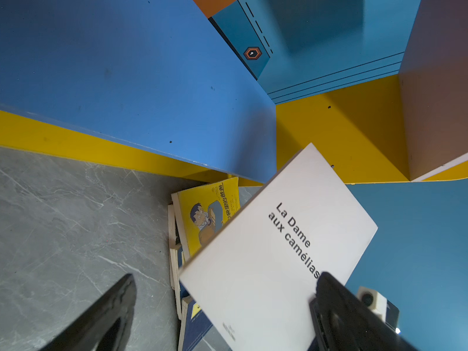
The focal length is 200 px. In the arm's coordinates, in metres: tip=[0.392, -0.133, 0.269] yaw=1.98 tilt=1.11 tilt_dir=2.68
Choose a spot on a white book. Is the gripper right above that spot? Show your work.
White book: pixel (302, 230)
Spot straight below the gripper: (41, 239)
Gap right in the image ≈ 0.160 m
Gap up in the image ≈ 0.007 m
Image right, in the arm's axes = (cos(yaw), sin(yaw)) = (cos(1.98), sin(1.98)) = (-0.398, 0.917)
Image up, in the arm's axes = (-sin(yaw), cos(yaw)) = (-0.917, -0.398)
Move = gap right × image right + gap up × image up = 0.160 × (-0.398, 0.917) + 0.007 × (-0.917, -0.398) = (-0.070, 0.144) m
New position = tip + move = (0.392, -0.133) + (-0.070, 0.144) = (0.322, 0.011) m
Length of the move = √((-0.070)² + 0.144²) = 0.160 m
Lined up (within 0.02 m)? 0.160 ≥ 0.02, so no
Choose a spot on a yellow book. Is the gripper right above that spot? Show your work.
Yellow book: pixel (206, 205)
Spot straight below the gripper: (41, 239)
Gap right in the image ≈ 0.256 m
Gap up in the image ≈ 0.034 m
Image right, in the arm's axes = (cos(yaw), sin(yaw)) = (cos(1.98), sin(1.98)) = (-0.398, 0.917)
Image up, in the arm's axes = (-sin(yaw), cos(yaw)) = (-0.917, -0.398)
Move = gap right × image right + gap up × image up = 0.256 × (-0.398, 0.917) + 0.034 × (-0.917, -0.398) = (-0.133, 0.221) m
New position = tip + move = (0.392, -0.133) + (-0.133, 0.221) = (0.259, 0.088) m
Length of the move = √((-0.133)² + 0.221²) = 0.258 m
Lined up (within 0.02 m)? 0.258 ≥ 0.02, so no
